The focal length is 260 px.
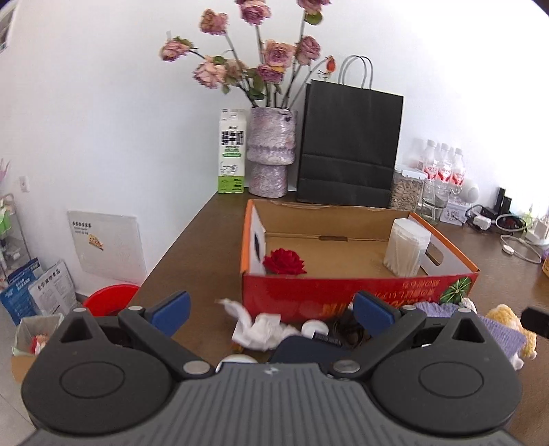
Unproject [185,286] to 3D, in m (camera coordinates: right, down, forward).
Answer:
(-0.121, 0.078, 0.335)

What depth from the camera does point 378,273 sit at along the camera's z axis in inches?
15.50

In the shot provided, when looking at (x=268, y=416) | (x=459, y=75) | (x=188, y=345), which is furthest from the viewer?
(x=459, y=75)

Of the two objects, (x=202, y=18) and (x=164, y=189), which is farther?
(x=164, y=189)

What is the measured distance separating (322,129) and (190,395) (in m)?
0.653

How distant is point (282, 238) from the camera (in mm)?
479

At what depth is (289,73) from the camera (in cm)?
59.8

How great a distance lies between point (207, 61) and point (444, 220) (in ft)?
2.504

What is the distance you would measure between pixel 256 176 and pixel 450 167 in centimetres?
62.3

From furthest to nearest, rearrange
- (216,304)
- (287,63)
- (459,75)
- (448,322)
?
(459,75) > (287,63) > (216,304) > (448,322)

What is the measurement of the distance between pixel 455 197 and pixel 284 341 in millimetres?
792

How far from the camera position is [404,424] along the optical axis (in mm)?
37

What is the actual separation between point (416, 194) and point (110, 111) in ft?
3.447

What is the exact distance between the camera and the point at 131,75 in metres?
0.659

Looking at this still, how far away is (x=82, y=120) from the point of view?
72.7cm

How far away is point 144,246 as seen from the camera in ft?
3.072

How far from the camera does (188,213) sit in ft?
2.823

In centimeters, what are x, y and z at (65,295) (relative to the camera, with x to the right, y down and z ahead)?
(-111.9, 35.5, 101.2)

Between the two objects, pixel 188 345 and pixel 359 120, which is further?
pixel 359 120

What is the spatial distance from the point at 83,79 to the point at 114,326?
3.519 ft

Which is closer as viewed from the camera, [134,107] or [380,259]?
[380,259]

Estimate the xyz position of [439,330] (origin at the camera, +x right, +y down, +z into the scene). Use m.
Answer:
(0.065, 0.039, 0.078)

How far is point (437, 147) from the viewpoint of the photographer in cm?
66.2
